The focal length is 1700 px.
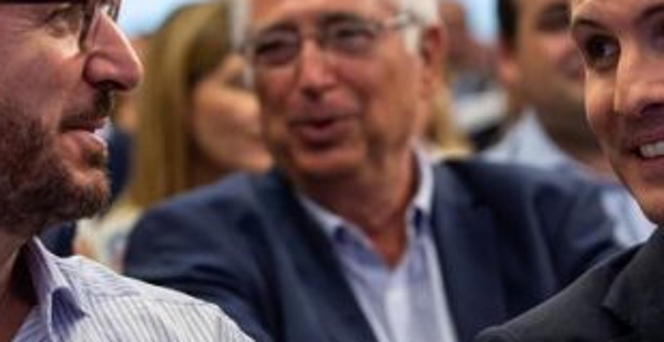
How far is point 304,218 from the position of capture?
247 cm

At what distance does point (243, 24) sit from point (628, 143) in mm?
1034

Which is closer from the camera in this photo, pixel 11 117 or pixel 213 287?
pixel 11 117

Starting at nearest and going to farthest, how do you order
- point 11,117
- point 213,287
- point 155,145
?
1. point 11,117
2. point 213,287
3. point 155,145

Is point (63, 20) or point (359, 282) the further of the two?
point (359, 282)

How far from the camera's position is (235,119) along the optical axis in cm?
392

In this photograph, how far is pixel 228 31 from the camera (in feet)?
13.5

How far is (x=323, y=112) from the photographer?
254 centimetres

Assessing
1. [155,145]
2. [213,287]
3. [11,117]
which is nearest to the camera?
[11,117]

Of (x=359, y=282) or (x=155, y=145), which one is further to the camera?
(x=155, y=145)

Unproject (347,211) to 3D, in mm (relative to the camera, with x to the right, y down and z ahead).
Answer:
(23, 61, 2549)

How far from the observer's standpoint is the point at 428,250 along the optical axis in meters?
2.52

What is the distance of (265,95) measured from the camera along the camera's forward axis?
2.60 m

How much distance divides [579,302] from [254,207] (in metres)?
0.79

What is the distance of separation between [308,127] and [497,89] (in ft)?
17.6

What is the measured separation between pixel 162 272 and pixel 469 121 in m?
4.47

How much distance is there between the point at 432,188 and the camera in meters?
2.57

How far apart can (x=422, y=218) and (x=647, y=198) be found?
822 millimetres

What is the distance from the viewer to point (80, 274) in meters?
1.77

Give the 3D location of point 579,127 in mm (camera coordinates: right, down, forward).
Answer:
(520, -90, 3565)

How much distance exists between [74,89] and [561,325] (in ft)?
1.77

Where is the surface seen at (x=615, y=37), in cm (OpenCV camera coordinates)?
(29, -14, 175)

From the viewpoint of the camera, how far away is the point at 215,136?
155 inches
